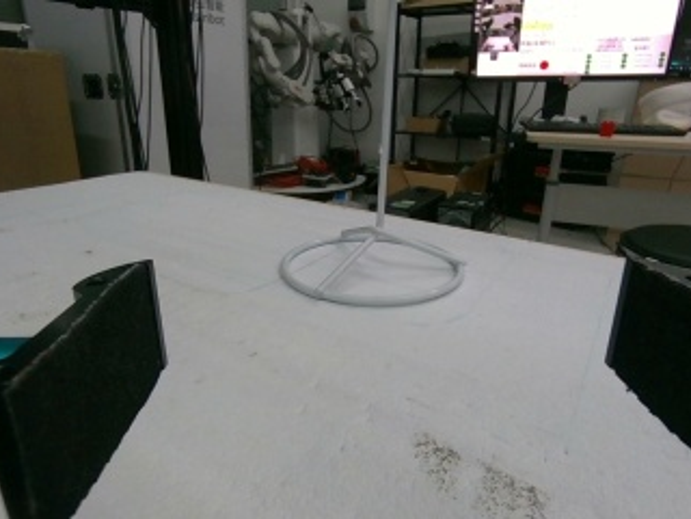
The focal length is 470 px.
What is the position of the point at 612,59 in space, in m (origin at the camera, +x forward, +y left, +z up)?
(1.506, -0.850, 0.638)

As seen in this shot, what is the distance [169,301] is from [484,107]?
130.45 inches

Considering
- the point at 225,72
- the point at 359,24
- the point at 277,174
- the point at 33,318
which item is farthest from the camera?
the point at 359,24

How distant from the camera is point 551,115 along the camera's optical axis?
173.1 cm

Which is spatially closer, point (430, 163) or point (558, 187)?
point (558, 187)

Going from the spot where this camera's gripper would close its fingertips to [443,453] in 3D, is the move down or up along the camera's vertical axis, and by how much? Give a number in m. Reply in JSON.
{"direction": "down", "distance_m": 0.069}

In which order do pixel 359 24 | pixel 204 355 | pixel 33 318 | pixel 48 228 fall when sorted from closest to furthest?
pixel 204 355, pixel 33 318, pixel 48 228, pixel 359 24

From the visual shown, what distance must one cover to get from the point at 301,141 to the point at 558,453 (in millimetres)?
3343

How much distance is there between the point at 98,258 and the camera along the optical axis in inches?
14.75

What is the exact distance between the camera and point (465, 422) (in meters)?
0.20

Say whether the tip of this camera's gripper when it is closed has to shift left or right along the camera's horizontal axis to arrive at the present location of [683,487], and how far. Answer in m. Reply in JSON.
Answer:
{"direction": "right", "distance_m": 0.115}

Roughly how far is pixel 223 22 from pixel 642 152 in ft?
6.92

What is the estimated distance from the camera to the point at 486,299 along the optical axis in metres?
0.32

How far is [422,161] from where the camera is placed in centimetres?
309.7

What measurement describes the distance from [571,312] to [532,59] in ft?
5.11

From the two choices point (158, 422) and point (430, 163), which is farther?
point (430, 163)

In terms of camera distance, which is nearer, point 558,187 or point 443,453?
point 443,453

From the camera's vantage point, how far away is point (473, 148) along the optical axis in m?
3.18

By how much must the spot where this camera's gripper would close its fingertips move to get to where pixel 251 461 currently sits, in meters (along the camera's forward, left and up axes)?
(0.065, 0.042, -0.071)

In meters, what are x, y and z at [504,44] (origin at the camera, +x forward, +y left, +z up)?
(1.609, -0.542, 0.736)

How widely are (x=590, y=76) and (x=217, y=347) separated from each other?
1.69m

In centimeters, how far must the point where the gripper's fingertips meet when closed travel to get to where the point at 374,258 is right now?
27.2

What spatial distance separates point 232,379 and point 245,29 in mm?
2789

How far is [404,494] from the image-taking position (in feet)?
0.54

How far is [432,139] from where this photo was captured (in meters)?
3.29

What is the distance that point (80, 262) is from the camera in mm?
364

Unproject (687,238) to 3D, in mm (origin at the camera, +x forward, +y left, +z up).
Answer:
(1056, -762, 46)
